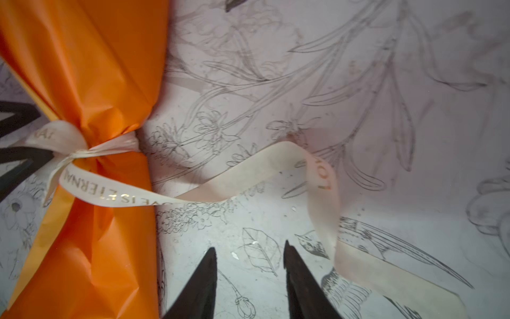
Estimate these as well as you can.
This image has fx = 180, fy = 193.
### Which ways, and how much each, should the gripper shift so its fingertips land on the orange paper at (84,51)?
Head 12.0 cm to the left, 9.2 cm up and 9.0 cm forward.

### Looking through the gripper camera, what's the vertical distance between the gripper's aim line and the cream ribbon at (415,293)?
A correction of 6.4 cm down.

### How far from the camera would you say the cream ribbon at (415,293) is?
It's roughly 13.9 cm from the lens.

